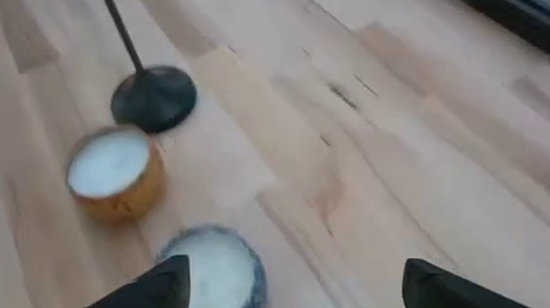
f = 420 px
Q: To get the central black holder located at (x=154, y=95) centred in the shot as soon as possible, should the camera turn left or right?
A: Left.
Q: Would a person facing the camera need to reach to their right to get the small bowl located at (x=114, y=201)?
A: Yes.
